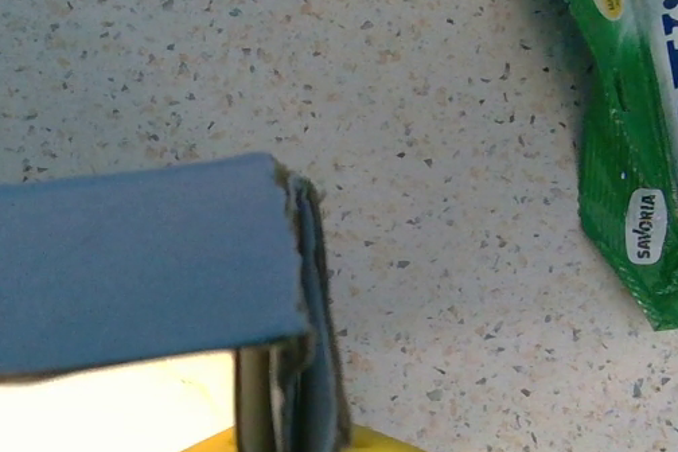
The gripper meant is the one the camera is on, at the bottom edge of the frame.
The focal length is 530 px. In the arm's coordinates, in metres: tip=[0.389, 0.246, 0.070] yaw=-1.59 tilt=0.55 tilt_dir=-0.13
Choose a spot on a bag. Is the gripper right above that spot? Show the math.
Bag: at (659, 123)
Where the gripper would land: (291, 387)
Error right in the image ≈ 0.103 m
Error up in the image ≈ 0.074 m
Image right, in the arm's axes = (cos(yaw), sin(yaw)) = (cos(-1.59), sin(-1.59)) = (-0.019, -1.000)
Image up, in the arm's axes = (-sin(yaw), cos(yaw)) = (1.000, -0.019)
Move = error right × image right + error up × image up = 0.103 × (-0.019, -1.000) + 0.074 × (1.000, -0.019) = (0.072, -0.104) m
New position = tip + move = (0.389, 0.246) + (0.072, -0.104) = (0.461, 0.142) m
Length of the move = √(0.072² + (-0.104)²) = 0.126 m
Lined up (within 0.02 m)? 0.126 ≥ 0.02, so no
